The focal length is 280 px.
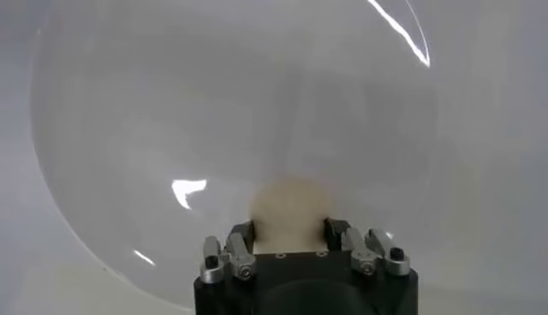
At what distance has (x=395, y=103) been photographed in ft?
0.824

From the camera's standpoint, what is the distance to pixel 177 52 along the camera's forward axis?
221mm

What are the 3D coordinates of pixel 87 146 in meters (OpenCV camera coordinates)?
(-0.144, -0.012, 0.213)

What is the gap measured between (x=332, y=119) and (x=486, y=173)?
0.557ft

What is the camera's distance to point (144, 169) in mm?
222

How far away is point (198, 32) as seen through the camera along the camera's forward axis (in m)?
0.223

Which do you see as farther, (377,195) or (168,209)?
(377,195)

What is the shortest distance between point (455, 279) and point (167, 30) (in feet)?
1.140

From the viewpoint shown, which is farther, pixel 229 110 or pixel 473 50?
pixel 473 50

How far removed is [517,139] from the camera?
28.0 cm

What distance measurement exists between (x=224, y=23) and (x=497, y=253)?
34.0cm

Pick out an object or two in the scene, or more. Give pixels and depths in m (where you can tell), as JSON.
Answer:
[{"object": "small cream dough bun", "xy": [289, 205]}, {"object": "flat white round plate", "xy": [230, 111], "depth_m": 0.232}]

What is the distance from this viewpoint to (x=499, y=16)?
0.890 ft

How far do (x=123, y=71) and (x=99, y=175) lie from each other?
0.082 meters

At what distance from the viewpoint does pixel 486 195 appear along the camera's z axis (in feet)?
0.912

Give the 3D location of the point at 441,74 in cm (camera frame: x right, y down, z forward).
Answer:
(15.6, -8.3, 26.5)

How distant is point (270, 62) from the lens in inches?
9.20

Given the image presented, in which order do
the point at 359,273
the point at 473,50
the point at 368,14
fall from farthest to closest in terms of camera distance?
1. the point at 473,50
2. the point at 368,14
3. the point at 359,273
